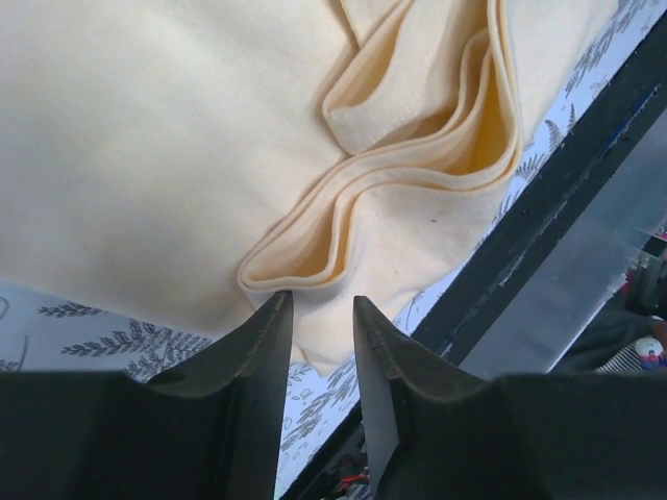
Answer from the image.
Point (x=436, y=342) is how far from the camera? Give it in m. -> 0.315 m.
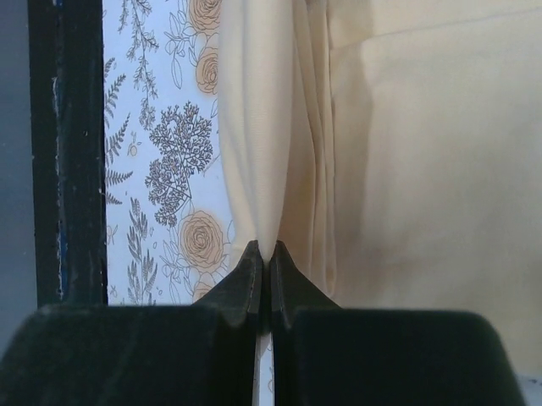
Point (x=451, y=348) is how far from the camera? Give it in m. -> 0.031 m.
